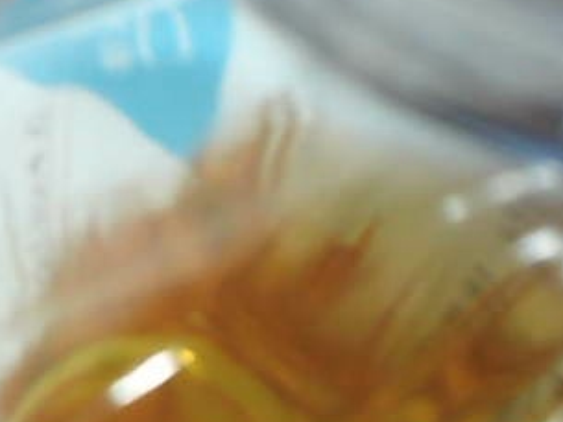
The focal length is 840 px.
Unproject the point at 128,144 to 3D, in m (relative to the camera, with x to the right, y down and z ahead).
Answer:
(-0.039, -0.017, 0.216)

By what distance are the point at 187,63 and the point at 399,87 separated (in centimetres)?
5.6

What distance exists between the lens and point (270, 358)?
0.164 meters

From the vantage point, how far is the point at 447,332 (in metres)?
0.173

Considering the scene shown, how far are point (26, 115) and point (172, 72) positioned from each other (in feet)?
0.130

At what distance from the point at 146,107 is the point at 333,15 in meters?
0.052

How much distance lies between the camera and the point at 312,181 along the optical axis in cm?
20.1

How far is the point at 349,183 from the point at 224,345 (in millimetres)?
55

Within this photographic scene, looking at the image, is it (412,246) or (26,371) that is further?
(412,246)

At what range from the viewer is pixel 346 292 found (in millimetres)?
181

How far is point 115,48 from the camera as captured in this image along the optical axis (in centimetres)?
22.8

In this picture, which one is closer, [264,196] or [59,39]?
[264,196]

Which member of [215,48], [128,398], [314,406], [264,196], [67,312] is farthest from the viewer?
[215,48]

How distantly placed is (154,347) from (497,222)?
8.0cm

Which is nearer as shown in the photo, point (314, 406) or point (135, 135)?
point (314, 406)

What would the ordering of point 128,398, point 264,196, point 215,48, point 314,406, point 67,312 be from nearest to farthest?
point 128,398 < point 314,406 < point 67,312 < point 264,196 < point 215,48

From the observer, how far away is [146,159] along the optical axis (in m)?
0.213

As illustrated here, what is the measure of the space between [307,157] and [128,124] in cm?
5.0

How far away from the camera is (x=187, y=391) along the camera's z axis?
0.138 meters

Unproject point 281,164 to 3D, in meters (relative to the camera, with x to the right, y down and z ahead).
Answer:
(0.000, -0.011, 0.205)

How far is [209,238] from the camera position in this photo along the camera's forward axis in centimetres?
19.4

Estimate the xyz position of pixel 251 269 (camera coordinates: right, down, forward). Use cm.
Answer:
(-0.6, 1.3, 18.5)

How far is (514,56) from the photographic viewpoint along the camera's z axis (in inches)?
7.64
